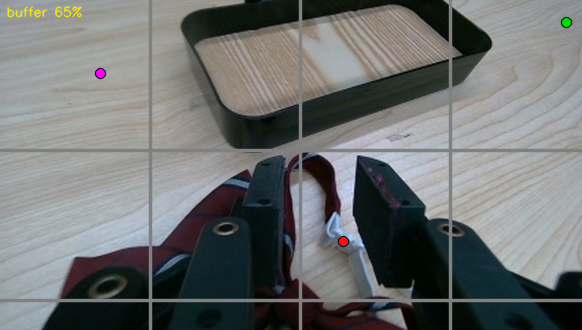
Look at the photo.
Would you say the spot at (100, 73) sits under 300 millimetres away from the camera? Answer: Yes
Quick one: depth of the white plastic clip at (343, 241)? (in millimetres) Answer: 136
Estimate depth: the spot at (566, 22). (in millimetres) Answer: 298
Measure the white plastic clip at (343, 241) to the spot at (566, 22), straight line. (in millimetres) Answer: 348
